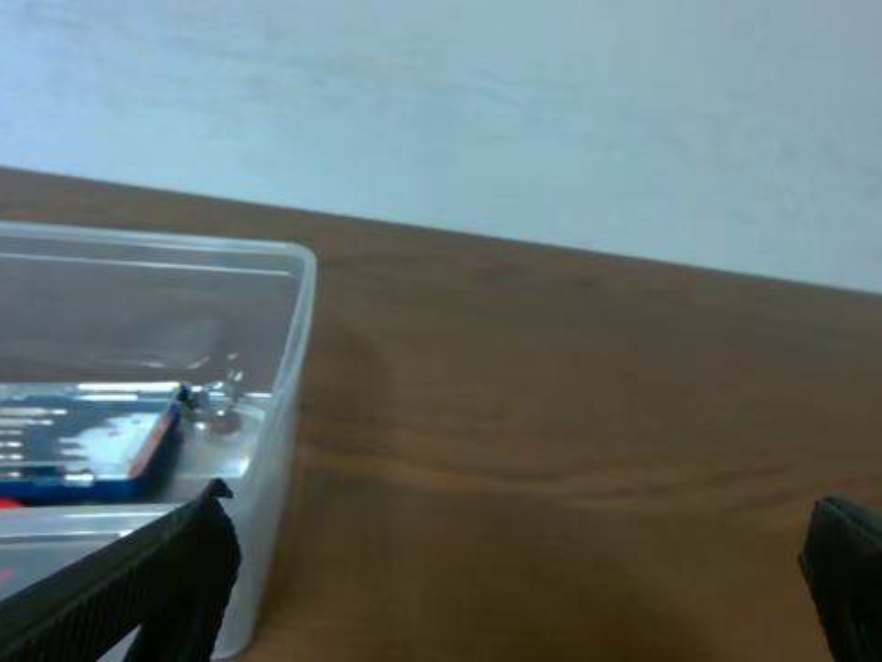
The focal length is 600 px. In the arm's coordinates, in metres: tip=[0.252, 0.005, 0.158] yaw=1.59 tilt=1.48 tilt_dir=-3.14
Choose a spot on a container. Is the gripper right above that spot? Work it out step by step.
Container: at (68, 304)
Spot straight below the gripper: below the image
Offset right in the image ≈ -0.232 m
Offset up in the image ≈ 0.217 m
Image right, in the arm's axes = (cos(yaw), sin(yaw)) = (cos(1.59), sin(1.59)) = (-0.019, 1.000)
Image up, in the arm's axes = (-sin(yaw), cos(yaw)) = (-1.000, -0.019)
Move = offset right × image right + offset up × image up = -0.232 × (-0.019, 1.000) + 0.217 × (-1.000, -0.019) = (-0.213, -0.236) m
Target = tip + move = (0.252, 0.005) + (-0.213, -0.236) = (0.039, -0.231) m
Length of the move = √((-0.213)² + (-0.236)²) = 0.318 m
Lined up (within 0.02 m)? 0.318 ≥ 0.02, so no
